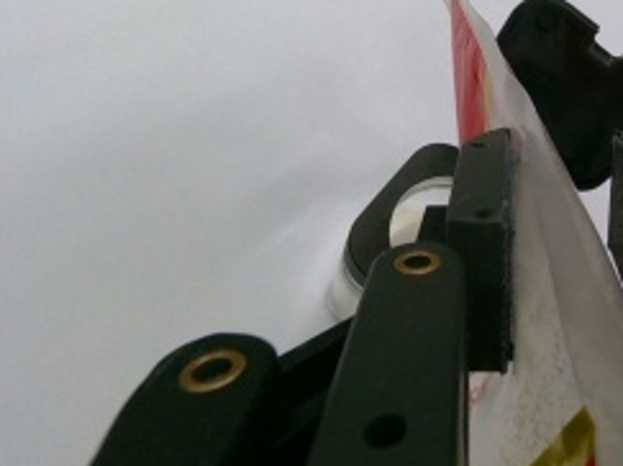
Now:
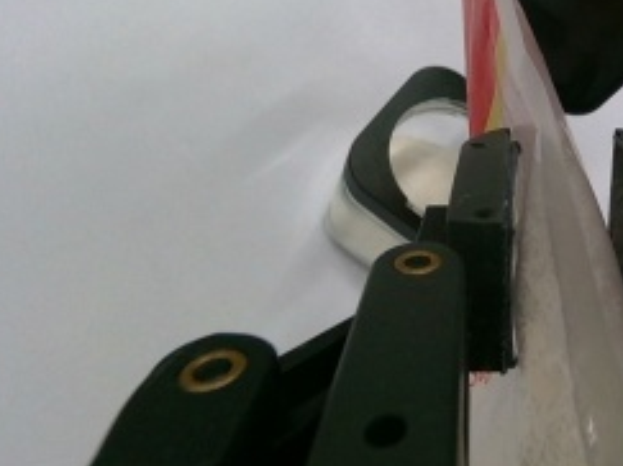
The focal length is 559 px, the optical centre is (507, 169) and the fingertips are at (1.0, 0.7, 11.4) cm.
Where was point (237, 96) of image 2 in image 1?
[243, 171]
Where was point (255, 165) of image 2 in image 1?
[258, 242]
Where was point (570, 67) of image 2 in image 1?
[571, 144]
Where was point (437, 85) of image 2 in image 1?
[439, 164]
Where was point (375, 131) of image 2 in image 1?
[376, 212]
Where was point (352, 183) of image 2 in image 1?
[352, 265]
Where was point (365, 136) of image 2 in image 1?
[365, 217]
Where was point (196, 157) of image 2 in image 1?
[200, 233]
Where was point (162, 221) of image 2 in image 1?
[165, 298]
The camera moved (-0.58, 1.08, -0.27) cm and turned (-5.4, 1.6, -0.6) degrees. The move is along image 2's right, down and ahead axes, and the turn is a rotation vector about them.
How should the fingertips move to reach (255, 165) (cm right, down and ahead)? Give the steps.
In image 1: (258, 242)
Lens distortion: small
With the camera's turn undone = (258, 242) rotated by (5.4, -1.6, 0.6) degrees = (241, 187)
Parallax in y = 187 - 165 = 22 px
Pixels from centre = 187 - 169 = 18 px
Depth = (focal length * move down - pixels from centre * move ahead) / parallax = (559 * 1.08 - 18 * (-0.27)) / 22 = (603.72 - (-4.86)) / 22 = 608.58 / 22 = 27.7 cm
Right of the camera = (x - centre x) * depth / focal length = (255 - 507) * 27.7 / 559 = -12.5 cm
Down from the camera = (y - centre y) * depth / focal length = (165 - 169) * 27.7 / 559 = -0.2 cm
Offset = (right, down, depth) - fingertips = (-12.5, -0.2, 27.7) - (1.0, 0.7, 11.4) = (-13.5, -0.9, 16.3) cm
Would the fingertips close on that exact spot? no
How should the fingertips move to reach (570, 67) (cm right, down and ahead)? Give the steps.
In image 1: (571, 144)
Lens distortion: small
With the camera's turn undone = (571, 144) rotated by (5.4, -1.6, 0.6) degrees = (556, 92)
Parallax in y = 92 - 67 = 25 px
Pixels from centre = 92 - 169 = -77 px
Depth = (focal length * move down - pixels from centre * move ahead) / parallax = (559 * 1.08 - (-77) * (-0.27)) / 25 = (603.72 - 20.79) / 25 = 582.93 / 25 = 23.3 cm
Right of the camera = (x - centre x) * depth / focal length = (570 - 507) * 23.3 / 559 = 2.6 cm
Down from the camera = (y - centre y) * depth / focal length = (67 - 169) * 23.3 / 559 = -4.3 cm
Offset = (right, down, depth) - fingertips = (2.6, -4.3, 23.3) - (1.0, 0.7, 11.4) = (1.6, -5.0, 11.9) cm
Would the fingertips close on that exact spot? no
